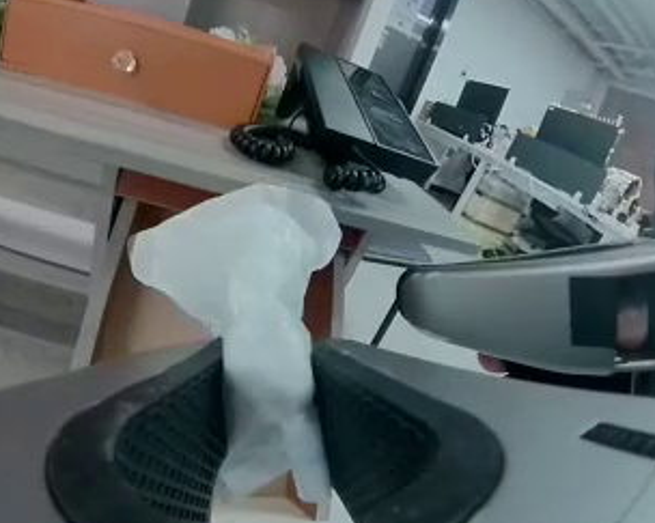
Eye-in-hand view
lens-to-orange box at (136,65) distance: 20 cm.
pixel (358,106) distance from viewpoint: 28 cm.
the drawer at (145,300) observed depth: 25 cm.
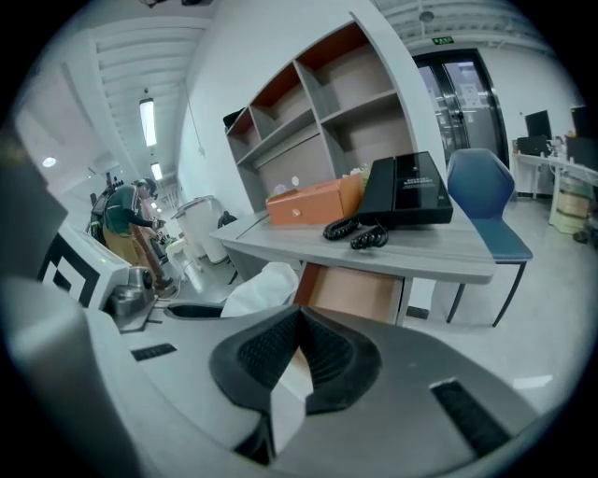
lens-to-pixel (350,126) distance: 43 cm.
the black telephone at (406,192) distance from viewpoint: 16 cm.
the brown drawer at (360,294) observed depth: 25 cm.
